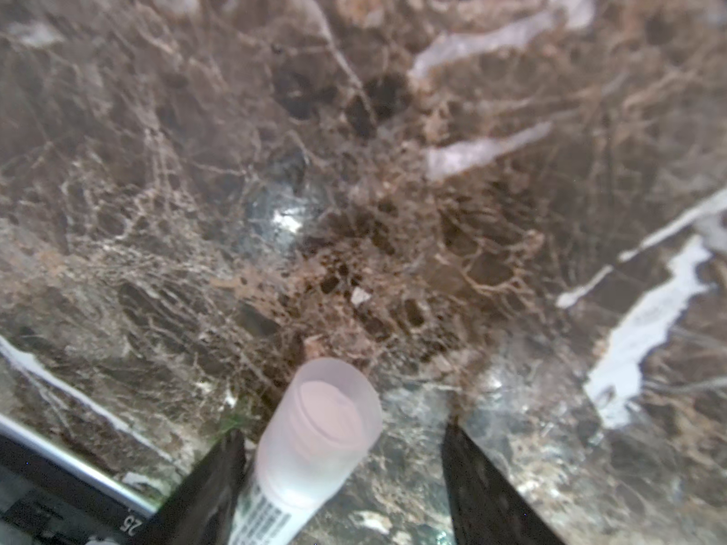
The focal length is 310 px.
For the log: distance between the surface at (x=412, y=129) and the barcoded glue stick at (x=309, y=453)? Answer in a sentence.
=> In the real scene, the surface at (x=412, y=129) and the barcoded glue stick at (x=309, y=453) are separated by 0.073 m, point to point.
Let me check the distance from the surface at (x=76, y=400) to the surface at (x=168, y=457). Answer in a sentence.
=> The 3D distance between the surface at (x=76, y=400) and the surface at (x=168, y=457) comes to 0.042 m.
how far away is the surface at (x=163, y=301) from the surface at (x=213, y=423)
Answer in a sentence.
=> distance from the surface at (x=213, y=423) to the surface at (x=163, y=301) is roughly 0.047 m
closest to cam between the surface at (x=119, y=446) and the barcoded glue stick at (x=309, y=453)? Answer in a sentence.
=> Checking the surface at (x=119, y=446) against the barcoded glue stick at (x=309, y=453), the one with less depth is the barcoded glue stick at (x=309, y=453).
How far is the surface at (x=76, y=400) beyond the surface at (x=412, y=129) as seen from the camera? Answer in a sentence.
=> The camera's distance to the surface at (x=76, y=400) is greater than its distance to the surface at (x=412, y=129) by 0.051 m.
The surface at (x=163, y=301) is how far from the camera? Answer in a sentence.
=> Looking through the camera, the surface at (x=163, y=301) is about 0.086 m away.
